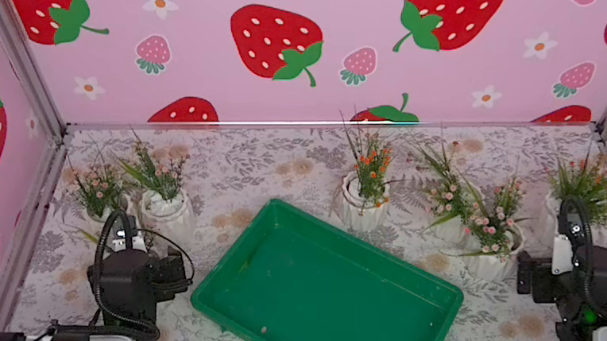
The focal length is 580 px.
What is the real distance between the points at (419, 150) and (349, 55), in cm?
25.0
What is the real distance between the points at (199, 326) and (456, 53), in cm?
70.2
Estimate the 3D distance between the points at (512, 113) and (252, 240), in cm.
65.5
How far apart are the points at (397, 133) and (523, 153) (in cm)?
25.9
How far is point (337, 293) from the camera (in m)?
0.994
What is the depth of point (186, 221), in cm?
102.4
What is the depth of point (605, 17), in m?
1.077
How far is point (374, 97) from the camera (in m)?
1.213
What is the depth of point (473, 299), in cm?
98.2
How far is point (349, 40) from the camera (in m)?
1.121
